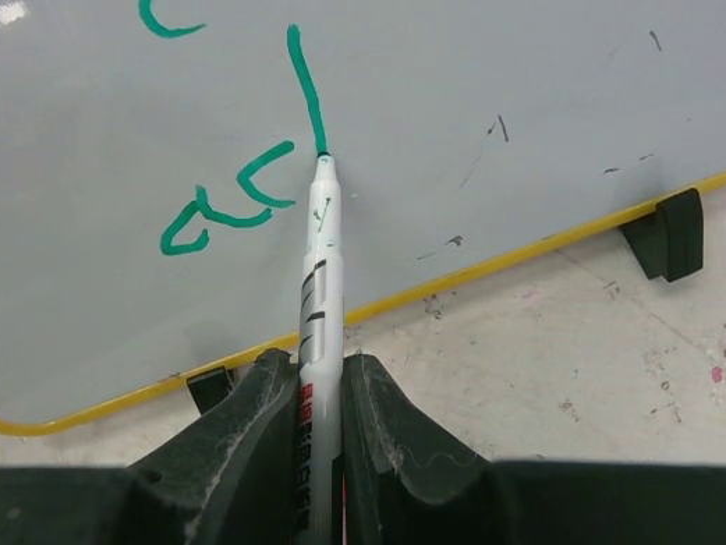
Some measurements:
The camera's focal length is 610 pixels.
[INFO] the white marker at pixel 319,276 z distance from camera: 5.7in
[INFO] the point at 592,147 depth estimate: 7.0in
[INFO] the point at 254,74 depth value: 5.6in
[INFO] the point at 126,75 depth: 5.3in
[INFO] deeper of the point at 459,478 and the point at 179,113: the point at 179,113
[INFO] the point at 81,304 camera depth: 6.8in
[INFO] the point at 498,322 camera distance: 8.8in
